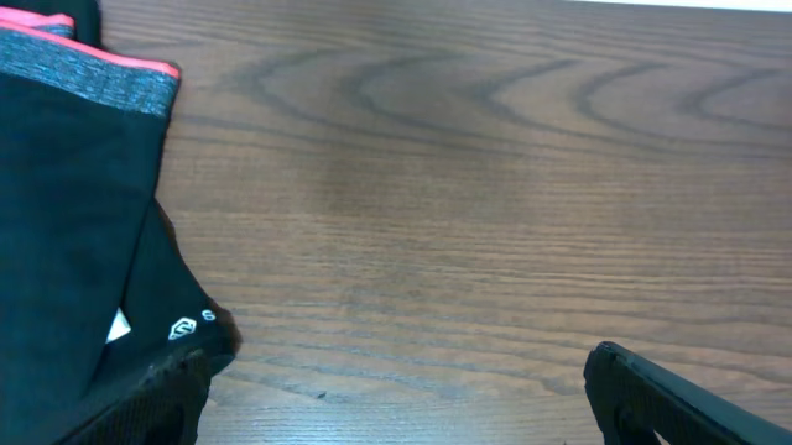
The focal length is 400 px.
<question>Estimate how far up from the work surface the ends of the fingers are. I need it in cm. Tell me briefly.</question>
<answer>I'd estimate 21.6 cm.</answer>
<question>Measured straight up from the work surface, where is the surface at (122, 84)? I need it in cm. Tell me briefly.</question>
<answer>Its height is 1.6 cm.</answer>
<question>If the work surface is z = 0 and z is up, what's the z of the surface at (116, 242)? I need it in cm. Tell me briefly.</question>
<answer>It's 1.8 cm up.</answer>
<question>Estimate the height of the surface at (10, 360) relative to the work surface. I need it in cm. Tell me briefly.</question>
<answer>Its height is 3.4 cm.</answer>
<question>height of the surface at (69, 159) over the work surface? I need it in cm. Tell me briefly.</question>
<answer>It's 2.2 cm up.</answer>
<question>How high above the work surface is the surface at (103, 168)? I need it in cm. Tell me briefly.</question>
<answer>Its height is 1.8 cm.</answer>
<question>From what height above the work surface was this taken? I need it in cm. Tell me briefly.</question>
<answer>The camera is at 31.5 cm.</answer>
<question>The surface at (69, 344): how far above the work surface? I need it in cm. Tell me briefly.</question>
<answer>Its height is 2.9 cm.</answer>
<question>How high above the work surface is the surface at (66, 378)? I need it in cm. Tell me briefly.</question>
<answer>It's 3.2 cm up.</answer>
